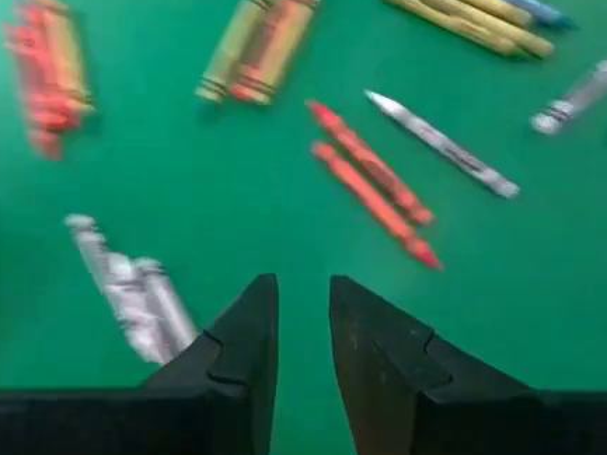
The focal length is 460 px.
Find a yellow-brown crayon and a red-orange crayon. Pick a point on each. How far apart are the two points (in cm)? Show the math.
Yellow-brown crayon: pixel (254, 6), depth ≈ 27.4 cm
Red-orange crayon: pixel (348, 175), depth ≈ 25.3 cm
Difference across the image ≈ 11.7 cm
Depth difference = 27.4 - 25.3 = 2.1 cm
Total distance = √(difference across the image² + depth difference²) = √(11.7² + 2.1²) = 11.9 cm
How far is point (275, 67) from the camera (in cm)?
26.6
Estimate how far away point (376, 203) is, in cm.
24.9
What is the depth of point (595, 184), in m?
0.25
